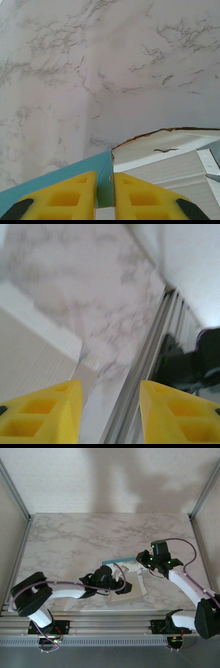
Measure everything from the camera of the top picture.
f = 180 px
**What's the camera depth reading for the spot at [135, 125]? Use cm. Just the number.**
23.3

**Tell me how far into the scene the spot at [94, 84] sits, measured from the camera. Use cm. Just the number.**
27.9

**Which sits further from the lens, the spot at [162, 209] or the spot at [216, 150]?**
spot at [216, 150]

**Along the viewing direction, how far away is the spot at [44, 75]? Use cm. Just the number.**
36.8

